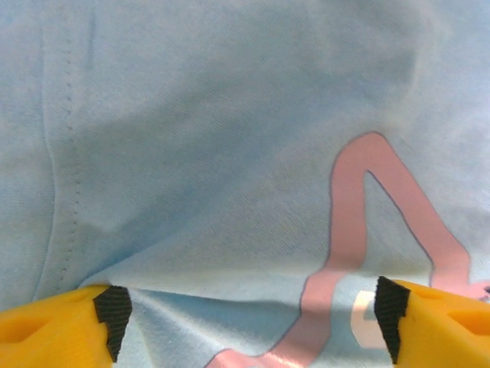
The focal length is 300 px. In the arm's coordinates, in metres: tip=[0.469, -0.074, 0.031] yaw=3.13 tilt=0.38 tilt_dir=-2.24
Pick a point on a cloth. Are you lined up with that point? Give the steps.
Cloth: pixel (232, 160)
Where the gripper would land: (245, 286)
Error right in the image: about -0.003 m
Error up in the image: about 0.041 m
Image right, in the arm's axes = (cos(yaw), sin(yaw)) = (cos(3.13), sin(3.13)) = (-1.000, 0.012)
Image up, in the arm's axes = (-sin(yaw), cos(yaw)) = (-0.012, -1.000)
Move = error right * image right + error up * image up = -0.003 * (-1.000, 0.012) + 0.041 * (-0.012, -1.000) = (0.003, -0.041) m
Goal = tip + move = (0.469, -0.074) + (0.003, -0.041) = (0.472, -0.115) m
Distance to move = sqrt(0.003^2 + (-0.041)^2) = 0.041 m
Lined up (within 0.02 m)? 0.041 >= 0.02, so no
